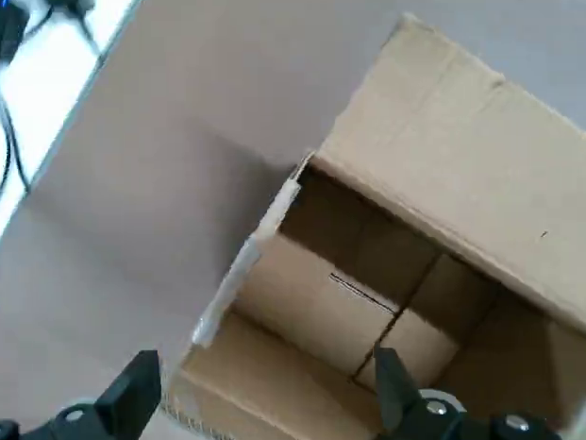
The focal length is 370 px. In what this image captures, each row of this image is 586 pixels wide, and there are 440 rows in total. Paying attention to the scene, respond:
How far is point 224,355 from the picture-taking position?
401 millimetres

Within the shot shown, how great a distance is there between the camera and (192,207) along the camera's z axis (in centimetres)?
50.7

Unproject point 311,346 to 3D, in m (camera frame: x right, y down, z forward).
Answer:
(0.027, 0.182, 0.525)

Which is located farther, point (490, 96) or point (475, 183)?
point (475, 183)

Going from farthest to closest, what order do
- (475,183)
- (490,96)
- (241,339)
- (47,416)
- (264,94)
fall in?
(47,416), (264,94), (241,339), (475,183), (490,96)

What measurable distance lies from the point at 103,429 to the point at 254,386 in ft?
1.023

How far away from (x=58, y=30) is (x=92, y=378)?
48.8 cm

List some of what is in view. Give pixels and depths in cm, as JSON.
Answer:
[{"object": "box", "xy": [479, 126], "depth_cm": 26.3}]

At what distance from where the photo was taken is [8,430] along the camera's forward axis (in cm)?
9.1

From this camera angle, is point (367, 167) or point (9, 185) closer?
point (367, 167)

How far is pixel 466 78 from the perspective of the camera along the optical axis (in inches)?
9.80

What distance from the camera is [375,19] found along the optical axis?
0.482 metres

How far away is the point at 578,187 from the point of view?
0.905ft

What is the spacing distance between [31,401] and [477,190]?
0.655 meters

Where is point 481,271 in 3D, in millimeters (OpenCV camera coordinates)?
(260, 71, 501)

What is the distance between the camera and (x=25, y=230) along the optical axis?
1.668 feet

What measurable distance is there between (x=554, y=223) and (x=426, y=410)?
0.264 metres

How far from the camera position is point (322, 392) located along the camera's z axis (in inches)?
17.71
